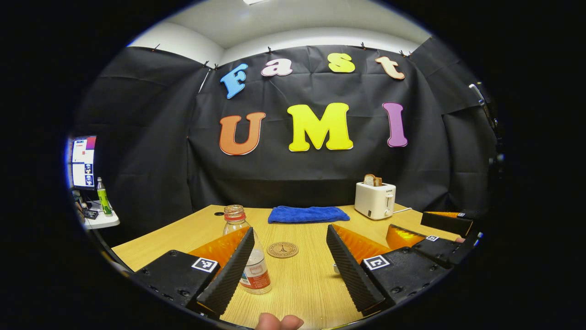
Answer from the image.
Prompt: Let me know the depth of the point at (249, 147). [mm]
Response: 746 millimeters from the camera.

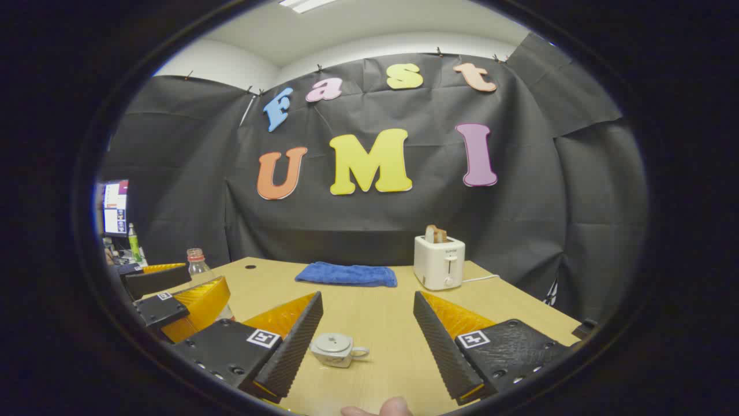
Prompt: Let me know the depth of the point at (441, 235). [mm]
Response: 575 millimeters from the camera.

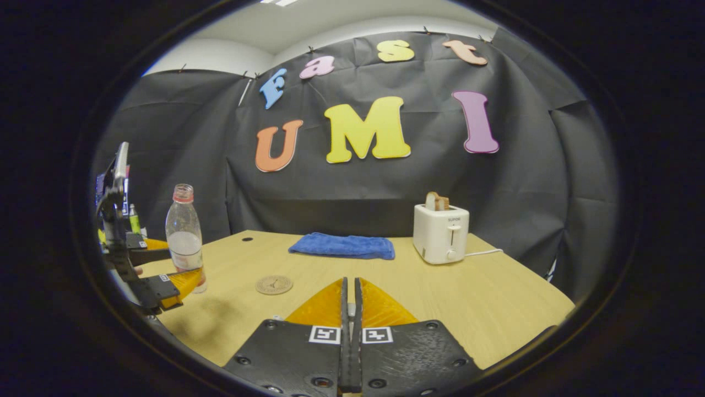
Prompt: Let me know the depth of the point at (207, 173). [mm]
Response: 853 millimeters from the camera.

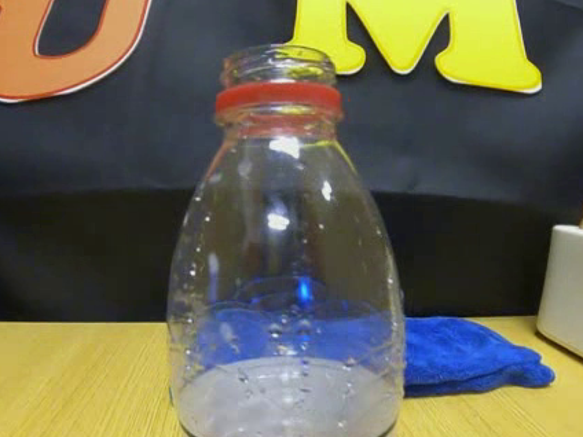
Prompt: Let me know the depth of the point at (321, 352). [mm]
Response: 89 millimeters from the camera.

